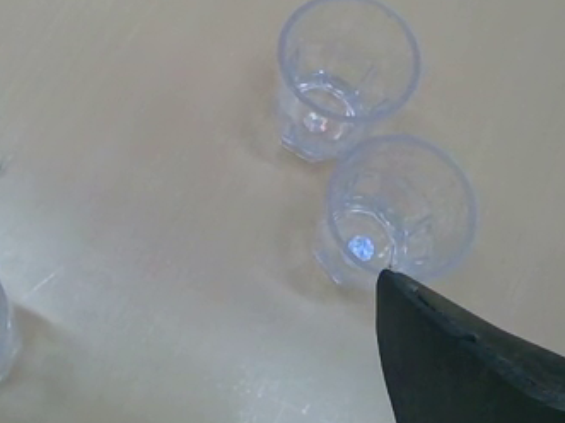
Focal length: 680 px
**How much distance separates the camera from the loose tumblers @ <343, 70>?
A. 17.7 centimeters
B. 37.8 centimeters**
B

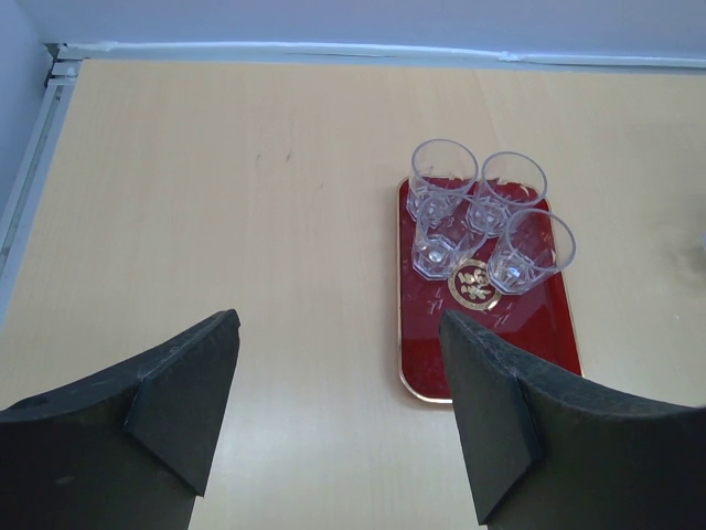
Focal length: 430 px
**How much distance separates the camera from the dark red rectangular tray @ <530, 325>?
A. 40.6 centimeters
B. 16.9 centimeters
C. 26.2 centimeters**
A

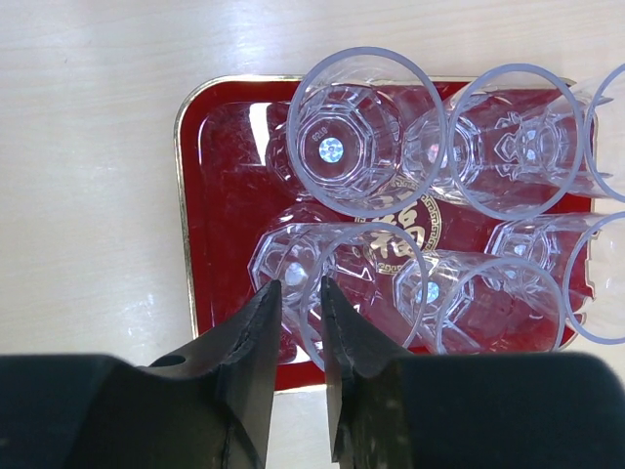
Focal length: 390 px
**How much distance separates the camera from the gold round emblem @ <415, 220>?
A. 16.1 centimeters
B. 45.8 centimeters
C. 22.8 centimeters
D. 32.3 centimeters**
C

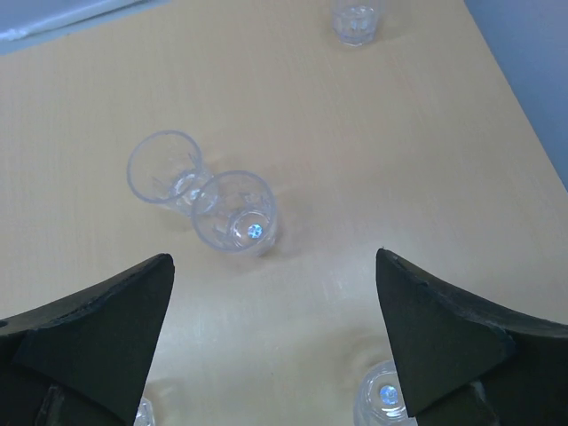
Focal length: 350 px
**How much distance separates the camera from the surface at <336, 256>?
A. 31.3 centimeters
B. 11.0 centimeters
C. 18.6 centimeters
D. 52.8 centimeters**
A

